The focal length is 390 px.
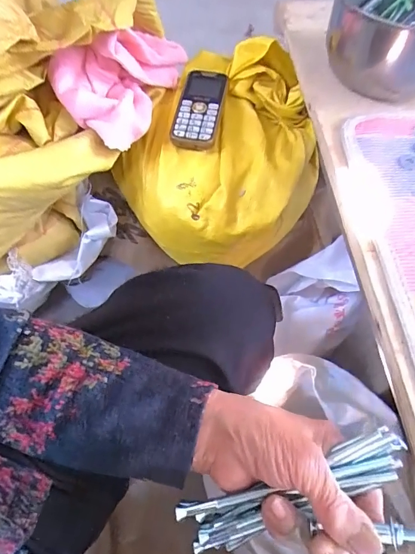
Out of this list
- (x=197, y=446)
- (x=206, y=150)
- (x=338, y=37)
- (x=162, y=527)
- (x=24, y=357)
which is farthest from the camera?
(x=162, y=527)

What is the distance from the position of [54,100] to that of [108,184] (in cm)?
12.6

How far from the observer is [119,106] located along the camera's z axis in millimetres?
470

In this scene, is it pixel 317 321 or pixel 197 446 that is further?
pixel 317 321

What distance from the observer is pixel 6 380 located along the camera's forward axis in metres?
0.296

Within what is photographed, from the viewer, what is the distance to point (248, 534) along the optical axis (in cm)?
27.2

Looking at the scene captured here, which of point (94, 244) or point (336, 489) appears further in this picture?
point (94, 244)

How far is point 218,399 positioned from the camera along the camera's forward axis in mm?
278

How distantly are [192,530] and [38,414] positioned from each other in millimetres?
526

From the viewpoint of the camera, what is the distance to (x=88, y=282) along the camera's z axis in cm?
79.8

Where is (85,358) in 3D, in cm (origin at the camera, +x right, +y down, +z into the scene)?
(-9.4, 6.3, 30.5)

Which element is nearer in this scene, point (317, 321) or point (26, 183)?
point (26, 183)

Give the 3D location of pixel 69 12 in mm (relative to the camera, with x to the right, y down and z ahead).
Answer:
(-159, -303, 451)

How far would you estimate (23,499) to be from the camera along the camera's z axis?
32.3 centimetres

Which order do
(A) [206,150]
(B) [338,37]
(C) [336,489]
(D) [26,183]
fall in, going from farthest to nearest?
(B) [338,37] > (A) [206,150] > (D) [26,183] > (C) [336,489]

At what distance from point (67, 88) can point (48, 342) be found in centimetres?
31.8

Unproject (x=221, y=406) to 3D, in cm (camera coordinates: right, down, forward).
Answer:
(1.0, 9.0, 27.4)

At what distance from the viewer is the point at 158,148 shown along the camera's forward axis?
0.513 m

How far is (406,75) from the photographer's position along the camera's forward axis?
460mm

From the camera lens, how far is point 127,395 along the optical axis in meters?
0.287

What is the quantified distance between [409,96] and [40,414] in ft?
1.732

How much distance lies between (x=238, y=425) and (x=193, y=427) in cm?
3.3

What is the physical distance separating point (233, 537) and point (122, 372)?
13.9 centimetres
